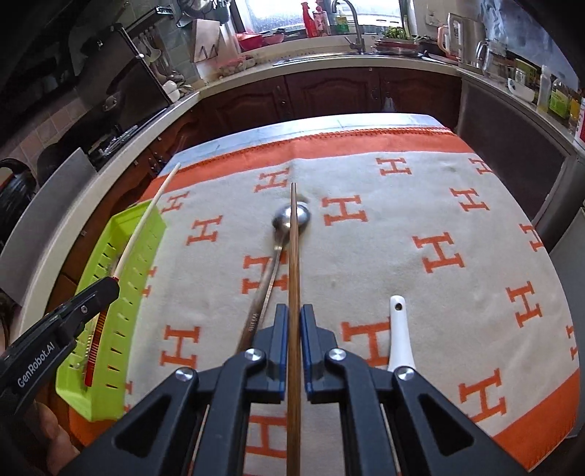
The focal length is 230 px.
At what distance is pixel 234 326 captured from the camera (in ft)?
0.609

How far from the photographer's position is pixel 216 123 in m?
0.806

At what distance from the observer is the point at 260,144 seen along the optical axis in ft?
1.268

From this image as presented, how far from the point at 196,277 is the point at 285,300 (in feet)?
0.351

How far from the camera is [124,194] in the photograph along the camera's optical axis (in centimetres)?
41.3

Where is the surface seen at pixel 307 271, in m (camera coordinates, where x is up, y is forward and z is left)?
(-0.018, 0.205, -0.013)

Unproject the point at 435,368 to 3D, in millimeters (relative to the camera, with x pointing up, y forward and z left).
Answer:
(-89, 128, -108)

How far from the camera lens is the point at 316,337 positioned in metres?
0.092

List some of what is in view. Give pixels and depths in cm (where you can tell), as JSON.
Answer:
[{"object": "dark brown wooden chopstick", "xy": [293, 256], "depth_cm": 14.8}, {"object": "woven cream cloth", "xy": [439, 220], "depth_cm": 20.8}, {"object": "glossy white spoon handle", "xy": [399, 330], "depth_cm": 14.9}, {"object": "long steel spoon", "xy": [285, 219]}]

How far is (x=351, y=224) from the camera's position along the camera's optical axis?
0.751 ft

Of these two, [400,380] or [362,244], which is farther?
[362,244]

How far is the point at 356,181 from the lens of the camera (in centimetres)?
26.9

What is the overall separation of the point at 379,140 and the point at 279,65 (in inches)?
26.28

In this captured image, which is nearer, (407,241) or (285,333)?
(285,333)

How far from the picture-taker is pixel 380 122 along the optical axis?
0.380 meters

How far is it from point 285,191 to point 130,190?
0.428 metres

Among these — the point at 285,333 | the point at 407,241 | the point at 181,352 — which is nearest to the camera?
the point at 285,333

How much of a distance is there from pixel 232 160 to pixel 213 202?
0.118 meters
